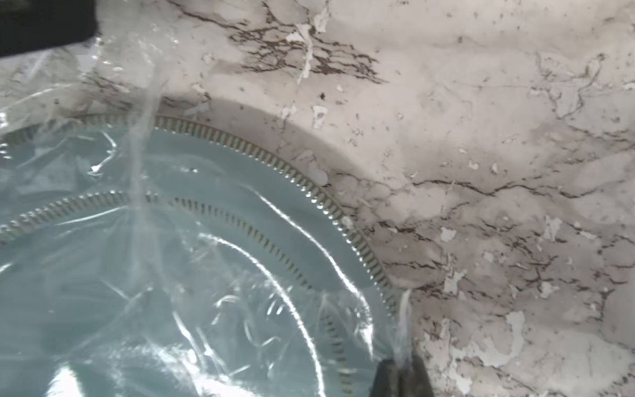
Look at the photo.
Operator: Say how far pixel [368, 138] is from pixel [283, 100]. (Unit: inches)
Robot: 1.6 inches
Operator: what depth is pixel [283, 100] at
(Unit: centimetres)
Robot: 16.0 centimetres
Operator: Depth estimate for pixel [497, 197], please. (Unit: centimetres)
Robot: 14.4 centimetres
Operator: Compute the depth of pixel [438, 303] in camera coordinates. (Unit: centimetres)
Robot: 14.5 centimetres
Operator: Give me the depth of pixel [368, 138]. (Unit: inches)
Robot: 6.0 inches
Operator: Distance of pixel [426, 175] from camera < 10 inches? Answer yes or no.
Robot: yes
